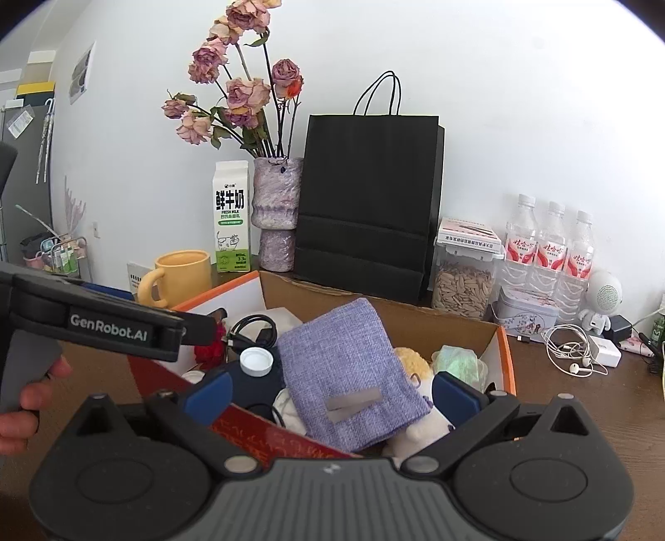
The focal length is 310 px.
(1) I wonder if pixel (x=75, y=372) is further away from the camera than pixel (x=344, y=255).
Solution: No
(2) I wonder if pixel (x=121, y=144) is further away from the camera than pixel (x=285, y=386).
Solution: Yes
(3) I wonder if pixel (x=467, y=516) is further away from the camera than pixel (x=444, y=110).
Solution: No
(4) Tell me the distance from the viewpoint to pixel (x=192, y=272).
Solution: 17.3in or so.
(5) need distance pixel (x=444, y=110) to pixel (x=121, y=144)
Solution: The distance is about 49.6in.
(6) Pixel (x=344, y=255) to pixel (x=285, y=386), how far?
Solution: I'd say 13.7in.
